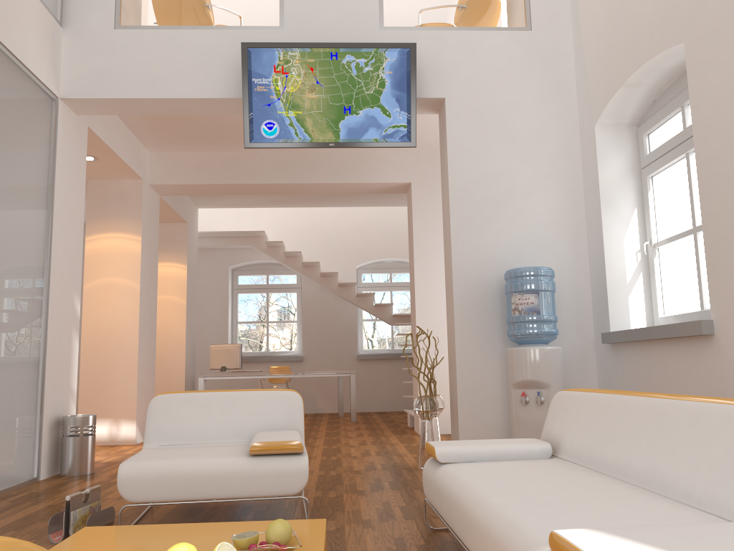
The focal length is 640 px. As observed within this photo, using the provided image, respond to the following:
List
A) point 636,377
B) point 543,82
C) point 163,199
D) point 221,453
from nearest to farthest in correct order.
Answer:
1. point 221,453
2. point 636,377
3. point 543,82
4. point 163,199

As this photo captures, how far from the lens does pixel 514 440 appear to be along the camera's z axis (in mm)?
2983

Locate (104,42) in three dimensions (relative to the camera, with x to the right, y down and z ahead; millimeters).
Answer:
(-2164, -1916, 5235)

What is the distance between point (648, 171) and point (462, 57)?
1778 mm

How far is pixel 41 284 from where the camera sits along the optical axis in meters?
4.83

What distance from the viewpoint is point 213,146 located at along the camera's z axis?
294 inches

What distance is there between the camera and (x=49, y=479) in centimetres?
477

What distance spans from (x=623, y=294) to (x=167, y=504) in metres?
3.53

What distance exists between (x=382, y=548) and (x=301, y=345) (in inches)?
353

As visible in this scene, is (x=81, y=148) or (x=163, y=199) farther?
(x=163, y=199)

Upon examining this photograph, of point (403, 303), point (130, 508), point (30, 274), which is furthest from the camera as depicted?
point (403, 303)

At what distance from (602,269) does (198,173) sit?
15.9 ft

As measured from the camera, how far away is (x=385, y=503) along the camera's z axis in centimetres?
368

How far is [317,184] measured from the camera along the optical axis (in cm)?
774

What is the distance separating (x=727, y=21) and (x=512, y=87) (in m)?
2.16

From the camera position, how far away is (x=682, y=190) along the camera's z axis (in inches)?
195

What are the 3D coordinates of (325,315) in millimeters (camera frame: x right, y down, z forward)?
(-752, 713, 11398)

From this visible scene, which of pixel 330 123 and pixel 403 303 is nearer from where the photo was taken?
pixel 330 123

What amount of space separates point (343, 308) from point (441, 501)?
8.90 meters

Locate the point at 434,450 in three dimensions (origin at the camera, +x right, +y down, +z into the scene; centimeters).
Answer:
(30, 78, 282)

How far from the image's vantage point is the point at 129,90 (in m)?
5.19

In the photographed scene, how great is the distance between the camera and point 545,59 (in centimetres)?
539

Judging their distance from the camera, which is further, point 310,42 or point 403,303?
point 403,303
